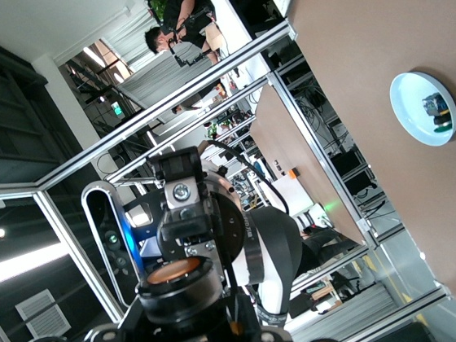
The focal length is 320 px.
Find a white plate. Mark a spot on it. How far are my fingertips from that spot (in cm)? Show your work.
Where the fingertips would meet: pixel (197, 311), depth ≈ 16.4 cm
White plate: pixel (412, 87), depth ≈ 69.7 cm
Ahead = object depth - fingertip depth = 69.7 - 16.4 = 53.3 cm
Right of the fingertips ≈ 44.5 cm
Down from the fingertips ≈ -30.4 cm
Straight-line distance = √(ahead² + right² + down²) = √(53.3² + 44.5² + (-30.4)²) = 75.8 cm
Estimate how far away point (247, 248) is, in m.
0.400
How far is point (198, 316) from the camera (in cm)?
12.8
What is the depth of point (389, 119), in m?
0.878
